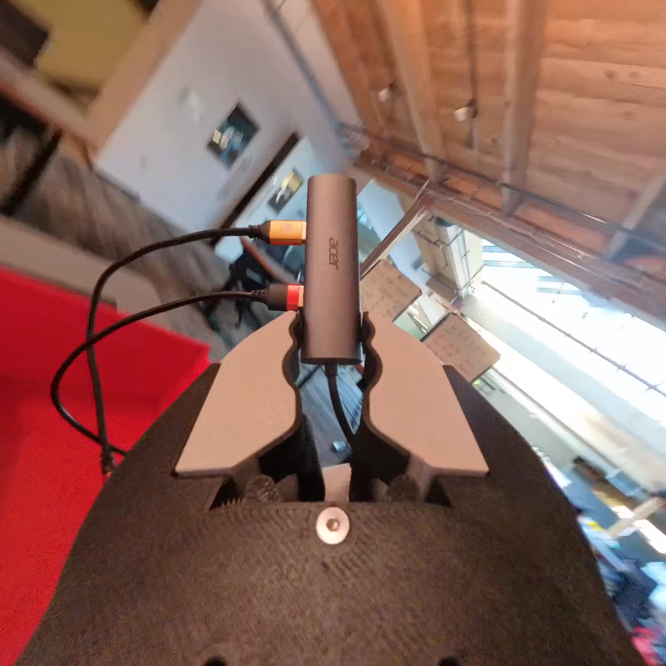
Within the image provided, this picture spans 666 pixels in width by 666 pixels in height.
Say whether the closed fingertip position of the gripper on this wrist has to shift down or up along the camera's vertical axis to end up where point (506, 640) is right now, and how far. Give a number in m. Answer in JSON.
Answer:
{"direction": "down", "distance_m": 0.050}

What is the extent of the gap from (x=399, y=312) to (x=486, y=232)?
346.0cm

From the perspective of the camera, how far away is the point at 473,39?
2524 mm

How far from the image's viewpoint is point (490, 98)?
112.86 inches

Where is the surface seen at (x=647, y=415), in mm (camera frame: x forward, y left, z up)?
(4222, -4756, -1240)

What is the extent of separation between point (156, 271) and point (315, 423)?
194.8 centimetres

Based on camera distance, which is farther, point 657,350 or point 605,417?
point 605,417

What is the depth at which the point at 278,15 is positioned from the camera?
10.912 feet

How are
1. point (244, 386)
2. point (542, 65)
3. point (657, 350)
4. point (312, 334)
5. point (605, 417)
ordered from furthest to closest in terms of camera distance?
point (605, 417), point (657, 350), point (542, 65), point (312, 334), point (244, 386)

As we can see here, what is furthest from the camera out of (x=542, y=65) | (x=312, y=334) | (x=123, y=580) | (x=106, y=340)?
(x=542, y=65)

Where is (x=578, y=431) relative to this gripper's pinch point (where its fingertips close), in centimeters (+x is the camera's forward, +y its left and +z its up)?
(469.4, -425.0, -171.7)

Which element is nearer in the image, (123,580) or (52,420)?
(123,580)

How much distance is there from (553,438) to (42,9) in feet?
30.545

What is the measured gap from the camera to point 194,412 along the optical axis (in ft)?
0.248

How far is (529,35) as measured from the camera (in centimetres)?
207.8

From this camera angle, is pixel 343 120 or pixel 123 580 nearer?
pixel 123 580

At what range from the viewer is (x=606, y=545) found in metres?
3.737

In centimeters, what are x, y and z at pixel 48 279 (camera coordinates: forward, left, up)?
(41.4, 42.1, 7.9)

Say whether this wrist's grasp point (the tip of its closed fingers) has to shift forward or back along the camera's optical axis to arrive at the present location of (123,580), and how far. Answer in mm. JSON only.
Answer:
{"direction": "back", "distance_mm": 101}

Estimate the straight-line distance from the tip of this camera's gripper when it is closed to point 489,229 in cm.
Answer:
453.0

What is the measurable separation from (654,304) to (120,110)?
6.341m

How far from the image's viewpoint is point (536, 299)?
4904 mm

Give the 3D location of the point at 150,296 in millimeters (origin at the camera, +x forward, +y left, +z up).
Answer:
(593, 389, 78)

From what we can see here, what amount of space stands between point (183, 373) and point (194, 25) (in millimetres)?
4736

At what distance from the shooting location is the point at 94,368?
20.4 centimetres

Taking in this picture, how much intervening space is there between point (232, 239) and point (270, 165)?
1.345 metres

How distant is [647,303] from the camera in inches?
112.85
